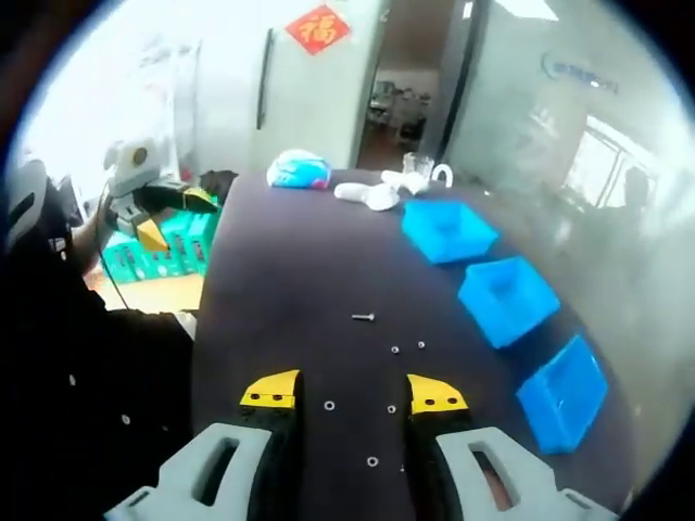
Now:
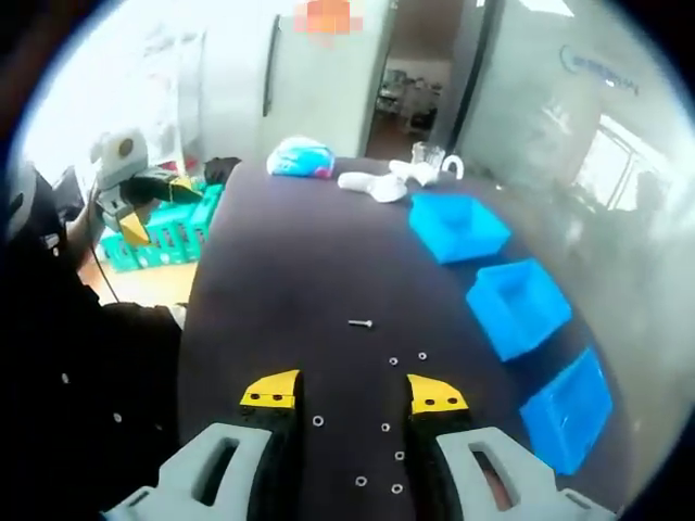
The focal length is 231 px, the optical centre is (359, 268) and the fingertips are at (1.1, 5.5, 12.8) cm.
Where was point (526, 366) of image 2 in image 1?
[518, 352]
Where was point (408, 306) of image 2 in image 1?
[405, 303]
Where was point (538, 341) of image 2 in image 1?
[528, 328]
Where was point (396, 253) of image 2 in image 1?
[392, 256]
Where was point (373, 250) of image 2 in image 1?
[369, 254]
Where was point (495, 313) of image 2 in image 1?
[486, 306]
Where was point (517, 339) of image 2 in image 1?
[508, 328]
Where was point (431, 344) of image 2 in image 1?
[428, 340]
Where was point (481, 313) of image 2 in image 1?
[473, 307]
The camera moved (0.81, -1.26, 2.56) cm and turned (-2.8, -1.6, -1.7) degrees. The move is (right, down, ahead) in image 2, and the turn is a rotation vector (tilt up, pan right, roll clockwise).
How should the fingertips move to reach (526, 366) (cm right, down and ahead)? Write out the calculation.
Same point in image 1: (518, 352)
Lens distortion: too large to triangulate
Depth by eye: about 22.9 cm
Right of the camera: about 22.4 cm
Down from the camera: about 13.2 cm
Offset = (right, down, depth) - fingertips = (22.4, 13.2, 22.9) - (1.1, 5.5, 12.8) = (21.3, 7.7, 10.1) cm
Between the fingers? no
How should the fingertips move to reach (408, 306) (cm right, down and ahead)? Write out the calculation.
Same point in image 1: (405, 303)
Lens distortion: small
Corrected for the turn = (405, 303) rotated by (2.8, 1.6, 1.7) degrees = (411, 293)
Disparity in y = 293 - 306 = -13 px
Pixels from centre = 293 - 268 = 25 px
Depth = (focal length * move down - pixels from centre * move ahead) / disparity = (231 * (-1.26) - 25 * 2.56) / (-13) = (-291.06 - 64) / (-13) = -355.06 / (-13) = 27.3 cm
Right of the camera: about 6.0 cm
Down from the camera: about 4.7 cm
Offset = (right, down, depth) - fingertips = (6.0, 4.7, 27.3) - (1.1, 5.5, 12.8) = (4.9, -0.8, 14.5) cm
Between the fingers? no
